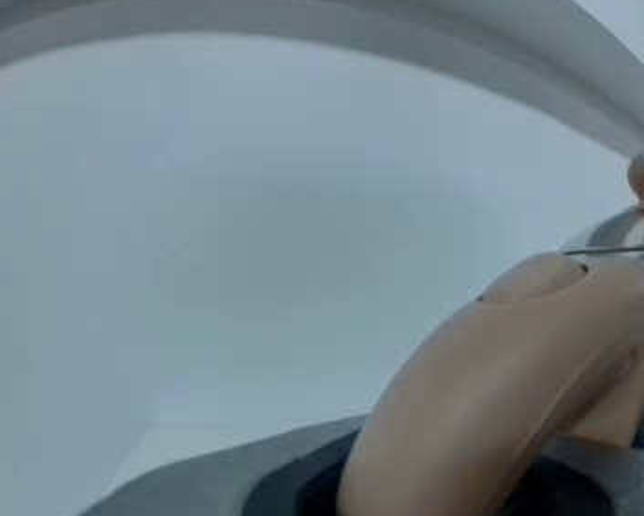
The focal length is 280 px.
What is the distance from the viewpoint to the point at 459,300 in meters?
0.393

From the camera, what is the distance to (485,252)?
396 millimetres

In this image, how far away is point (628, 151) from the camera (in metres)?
0.434

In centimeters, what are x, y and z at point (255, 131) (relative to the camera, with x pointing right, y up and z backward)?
(-9.3, 16.6, -37.2)

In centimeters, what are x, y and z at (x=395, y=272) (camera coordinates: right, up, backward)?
(10.3, -2.0, -38.6)

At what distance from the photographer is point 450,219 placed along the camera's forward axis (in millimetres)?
392

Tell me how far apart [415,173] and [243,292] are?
291 mm

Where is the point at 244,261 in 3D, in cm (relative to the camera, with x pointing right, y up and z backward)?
(-9.9, -0.4, -37.2)

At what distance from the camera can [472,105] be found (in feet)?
1.295

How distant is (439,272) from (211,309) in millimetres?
322

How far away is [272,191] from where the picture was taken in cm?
37.4

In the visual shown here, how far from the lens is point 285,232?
37.6 cm

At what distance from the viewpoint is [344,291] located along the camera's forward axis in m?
0.381

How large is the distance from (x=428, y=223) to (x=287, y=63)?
311mm

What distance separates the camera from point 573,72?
40.2cm

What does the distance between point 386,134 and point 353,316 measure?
0.873ft

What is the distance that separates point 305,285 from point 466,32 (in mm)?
533

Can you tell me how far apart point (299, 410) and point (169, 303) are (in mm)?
226
